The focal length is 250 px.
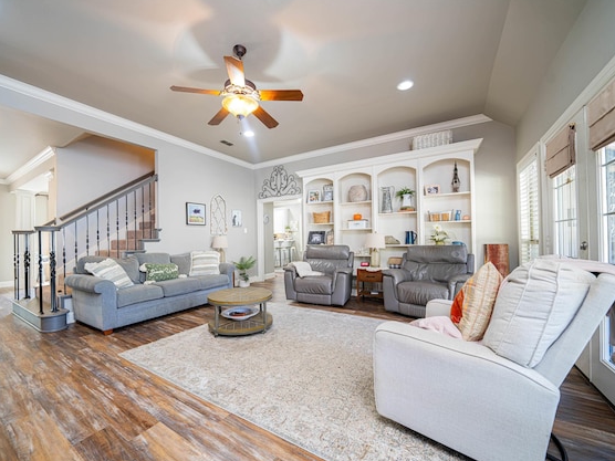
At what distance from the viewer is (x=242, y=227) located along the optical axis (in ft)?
20.2

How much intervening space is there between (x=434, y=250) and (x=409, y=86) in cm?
231

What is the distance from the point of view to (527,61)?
2.58 metres

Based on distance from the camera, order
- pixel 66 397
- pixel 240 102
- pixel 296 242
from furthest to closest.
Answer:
pixel 296 242, pixel 240 102, pixel 66 397

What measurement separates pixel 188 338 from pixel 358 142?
176 inches

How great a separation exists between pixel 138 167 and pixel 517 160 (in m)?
6.93

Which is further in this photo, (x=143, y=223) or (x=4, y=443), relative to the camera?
(x=143, y=223)

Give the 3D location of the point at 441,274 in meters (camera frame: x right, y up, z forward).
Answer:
(1.96, -0.65, 3.81)

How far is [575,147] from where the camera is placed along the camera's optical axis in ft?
6.86

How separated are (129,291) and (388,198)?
4.28 m

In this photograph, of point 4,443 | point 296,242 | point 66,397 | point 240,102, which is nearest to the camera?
point 4,443

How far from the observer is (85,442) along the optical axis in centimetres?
132

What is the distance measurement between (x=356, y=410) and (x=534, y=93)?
378 centimetres

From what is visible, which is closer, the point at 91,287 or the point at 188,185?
the point at 91,287

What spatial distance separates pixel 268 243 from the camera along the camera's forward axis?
685 centimetres

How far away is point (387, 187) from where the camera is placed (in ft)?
15.9

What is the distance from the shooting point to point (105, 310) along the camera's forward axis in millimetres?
2800

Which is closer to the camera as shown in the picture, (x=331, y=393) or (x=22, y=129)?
(x=331, y=393)

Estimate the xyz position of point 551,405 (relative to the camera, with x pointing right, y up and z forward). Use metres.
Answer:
(0.98, -0.70, 1.05)

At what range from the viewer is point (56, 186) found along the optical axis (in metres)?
4.35

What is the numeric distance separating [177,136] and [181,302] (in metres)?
2.99

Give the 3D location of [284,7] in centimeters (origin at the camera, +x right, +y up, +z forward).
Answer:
(-19, 177, 202)

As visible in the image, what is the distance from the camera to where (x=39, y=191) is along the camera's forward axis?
6.52 m
